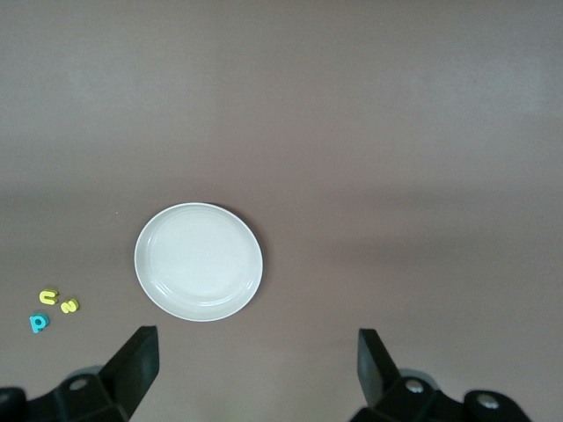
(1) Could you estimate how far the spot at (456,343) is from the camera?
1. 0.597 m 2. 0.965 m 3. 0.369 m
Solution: 1. 0.597 m
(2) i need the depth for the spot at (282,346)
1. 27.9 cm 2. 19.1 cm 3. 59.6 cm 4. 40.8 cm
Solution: 3. 59.6 cm
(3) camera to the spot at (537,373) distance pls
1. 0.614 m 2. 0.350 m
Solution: 1. 0.614 m
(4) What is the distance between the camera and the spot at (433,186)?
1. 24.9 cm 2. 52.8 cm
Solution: 2. 52.8 cm
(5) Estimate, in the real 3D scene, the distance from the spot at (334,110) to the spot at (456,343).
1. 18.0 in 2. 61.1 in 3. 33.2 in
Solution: 1. 18.0 in
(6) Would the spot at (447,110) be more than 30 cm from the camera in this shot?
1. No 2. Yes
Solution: 2. Yes
